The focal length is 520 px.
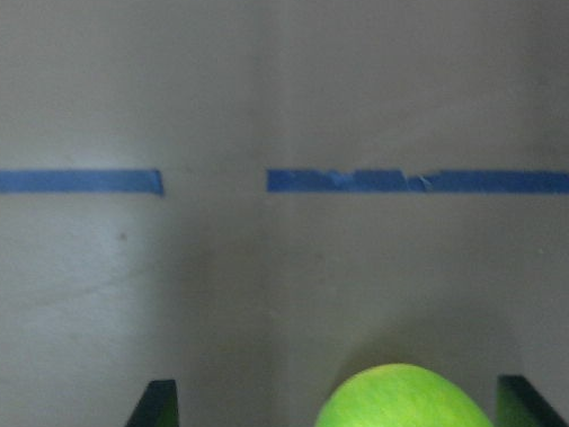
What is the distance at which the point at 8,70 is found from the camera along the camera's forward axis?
0.227m

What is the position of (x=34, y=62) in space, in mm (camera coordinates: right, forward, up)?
(-108, 227, 66)

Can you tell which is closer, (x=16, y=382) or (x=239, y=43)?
(x=239, y=43)

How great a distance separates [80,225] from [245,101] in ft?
0.302

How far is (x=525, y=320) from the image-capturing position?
23.4 centimetres

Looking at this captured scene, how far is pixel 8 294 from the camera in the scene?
241 mm

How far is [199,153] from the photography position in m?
0.229

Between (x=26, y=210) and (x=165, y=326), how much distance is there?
0.081 m

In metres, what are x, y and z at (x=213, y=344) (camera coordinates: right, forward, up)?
(-0.032, 0.240, -0.060)

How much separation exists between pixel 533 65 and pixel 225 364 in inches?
7.43

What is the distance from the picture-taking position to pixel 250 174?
22.9cm

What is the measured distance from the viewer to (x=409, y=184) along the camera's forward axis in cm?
22.7

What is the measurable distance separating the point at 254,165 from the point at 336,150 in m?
0.037

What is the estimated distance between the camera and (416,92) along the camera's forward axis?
223 mm

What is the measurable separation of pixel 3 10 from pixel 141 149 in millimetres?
83

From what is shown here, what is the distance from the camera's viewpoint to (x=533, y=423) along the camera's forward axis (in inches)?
4.76

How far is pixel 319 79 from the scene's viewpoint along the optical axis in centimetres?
22.3

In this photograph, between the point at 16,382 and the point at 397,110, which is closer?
the point at 397,110

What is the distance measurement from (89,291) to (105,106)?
83 mm

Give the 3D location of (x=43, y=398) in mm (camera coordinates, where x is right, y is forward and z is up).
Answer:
(-112, 247, -86)
